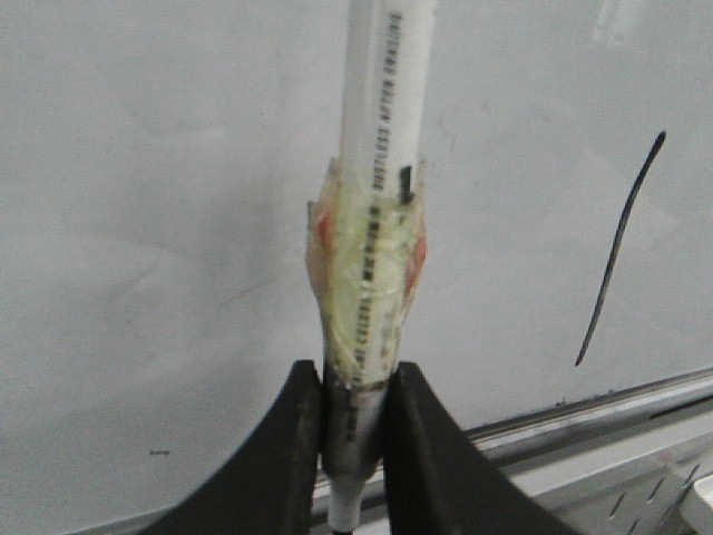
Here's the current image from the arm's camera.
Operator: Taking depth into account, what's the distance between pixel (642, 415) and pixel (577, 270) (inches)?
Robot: Approximately 5.0 in.
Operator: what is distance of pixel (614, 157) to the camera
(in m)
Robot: 0.196 m or so.
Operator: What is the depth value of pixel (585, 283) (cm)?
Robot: That's 22.3 cm.
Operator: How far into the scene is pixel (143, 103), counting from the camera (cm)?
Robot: Around 11.9 cm.
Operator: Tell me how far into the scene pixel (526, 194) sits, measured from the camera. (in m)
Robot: Looks like 0.185 m.
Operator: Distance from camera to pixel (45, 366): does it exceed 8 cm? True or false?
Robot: true
